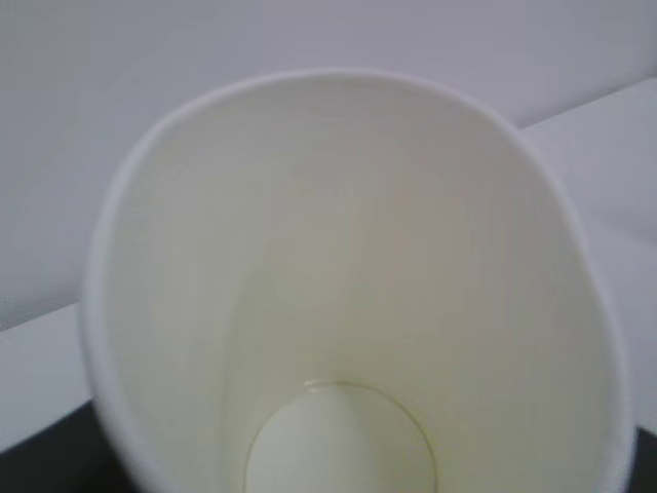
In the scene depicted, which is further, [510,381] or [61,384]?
[61,384]

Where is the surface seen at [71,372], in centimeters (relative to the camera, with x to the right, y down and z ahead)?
(-14.2, 7.8, 28.1)

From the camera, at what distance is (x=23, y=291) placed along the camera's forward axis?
0.330m

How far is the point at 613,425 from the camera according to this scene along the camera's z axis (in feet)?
0.246

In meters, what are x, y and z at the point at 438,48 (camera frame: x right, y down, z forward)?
(0.095, -0.157, 0.439)

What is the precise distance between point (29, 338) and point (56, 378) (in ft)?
0.145

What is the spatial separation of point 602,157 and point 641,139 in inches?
2.62

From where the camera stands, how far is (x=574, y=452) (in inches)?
2.77

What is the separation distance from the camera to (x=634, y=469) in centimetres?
6.4

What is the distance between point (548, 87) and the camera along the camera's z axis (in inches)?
21.80

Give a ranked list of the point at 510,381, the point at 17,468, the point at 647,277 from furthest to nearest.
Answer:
the point at 647,277 > the point at 510,381 > the point at 17,468

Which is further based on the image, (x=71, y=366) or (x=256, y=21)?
(x=256, y=21)

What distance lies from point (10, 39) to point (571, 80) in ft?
1.760

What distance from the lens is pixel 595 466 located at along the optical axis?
0.215ft

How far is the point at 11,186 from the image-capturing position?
0.972 ft

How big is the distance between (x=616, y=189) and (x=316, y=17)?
0.280m

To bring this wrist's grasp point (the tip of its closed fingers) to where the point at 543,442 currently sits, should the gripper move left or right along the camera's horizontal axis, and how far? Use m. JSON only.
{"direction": "right", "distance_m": 0.030}

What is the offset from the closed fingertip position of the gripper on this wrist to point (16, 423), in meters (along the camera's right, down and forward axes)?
(-0.158, 0.061, 0.134)

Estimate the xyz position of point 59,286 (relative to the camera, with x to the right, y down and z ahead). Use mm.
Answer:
(-181, 38, 343)

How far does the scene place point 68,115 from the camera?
0.296 m

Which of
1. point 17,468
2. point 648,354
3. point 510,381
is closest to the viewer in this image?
point 17,468

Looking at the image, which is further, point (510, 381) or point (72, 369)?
point (72, 369)

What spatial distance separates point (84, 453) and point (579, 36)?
1.972ft

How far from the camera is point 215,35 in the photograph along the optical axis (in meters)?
0.324

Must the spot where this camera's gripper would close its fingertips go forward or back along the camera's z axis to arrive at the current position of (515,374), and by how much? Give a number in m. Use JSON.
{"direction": "back", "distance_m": 0.025}

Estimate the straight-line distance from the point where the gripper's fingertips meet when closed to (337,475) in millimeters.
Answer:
63
